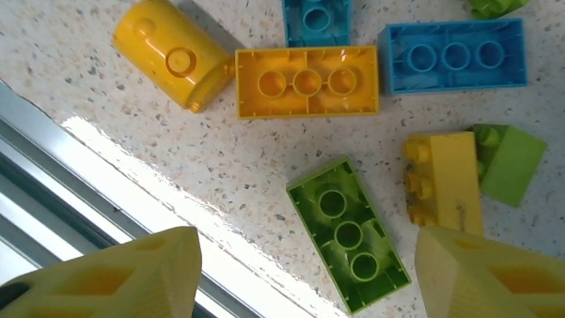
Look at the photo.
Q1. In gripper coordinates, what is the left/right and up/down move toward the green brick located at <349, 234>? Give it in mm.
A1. It's 20 mm right and 54 mm down in the gripper's frame.

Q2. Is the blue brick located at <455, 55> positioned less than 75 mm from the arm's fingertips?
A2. No.

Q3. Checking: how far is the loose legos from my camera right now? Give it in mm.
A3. Its depth is about 169 mm.

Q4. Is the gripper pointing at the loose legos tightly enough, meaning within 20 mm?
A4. Yes.

